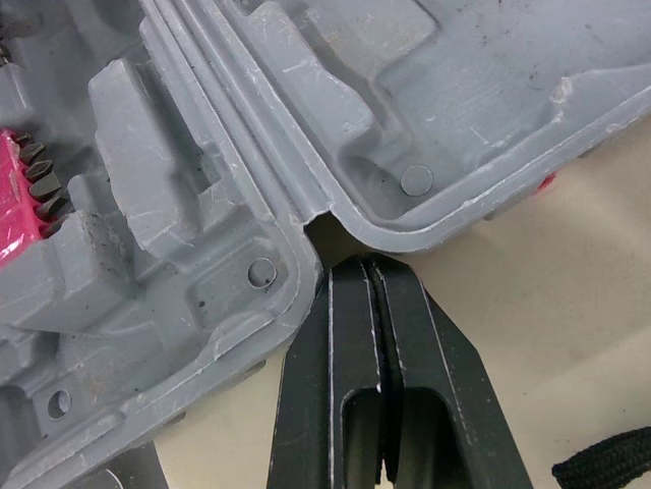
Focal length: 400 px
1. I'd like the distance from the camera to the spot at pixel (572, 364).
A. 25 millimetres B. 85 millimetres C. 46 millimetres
B. 85 millimetres
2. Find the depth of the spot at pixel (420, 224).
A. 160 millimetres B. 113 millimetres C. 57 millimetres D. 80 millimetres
D. 80 millimetres
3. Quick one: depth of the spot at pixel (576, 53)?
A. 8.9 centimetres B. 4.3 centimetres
A. 8.9 centimetres
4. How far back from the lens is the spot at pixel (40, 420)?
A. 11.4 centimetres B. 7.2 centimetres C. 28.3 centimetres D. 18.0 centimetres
A. 11.4 centimetres
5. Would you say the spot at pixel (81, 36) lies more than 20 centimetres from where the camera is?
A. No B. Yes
A. No
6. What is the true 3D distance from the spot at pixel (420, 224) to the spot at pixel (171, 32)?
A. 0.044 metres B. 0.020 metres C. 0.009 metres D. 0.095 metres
D. 0.095 metres
